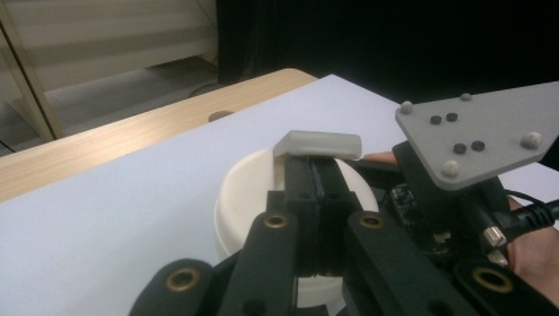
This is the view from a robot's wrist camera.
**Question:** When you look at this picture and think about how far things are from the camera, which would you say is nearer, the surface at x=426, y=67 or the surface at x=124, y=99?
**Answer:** surface at x=426, y=67

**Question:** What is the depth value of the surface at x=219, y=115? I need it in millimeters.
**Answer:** 439

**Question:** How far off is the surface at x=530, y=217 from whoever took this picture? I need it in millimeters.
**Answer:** 97

